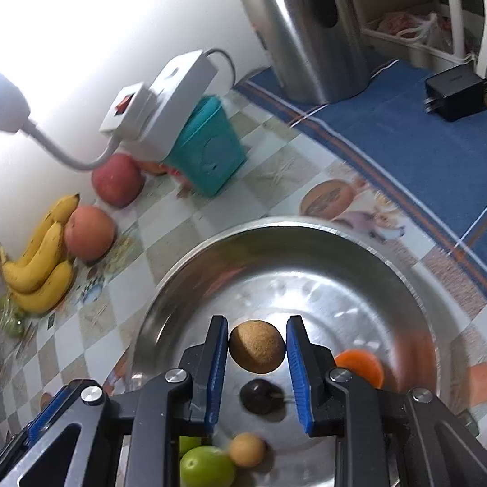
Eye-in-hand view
If a slot were just wide enough for the dark fruit seen at column 260, row 397 to pass through, could the teal box seen at column 208, row 151 pass through it too?
=> no
Is the arm more likely to bump nearby things while moving the dark fruit seen at column 260, row 397 than while moving the teal box seen at column 208, row 151?
=> no
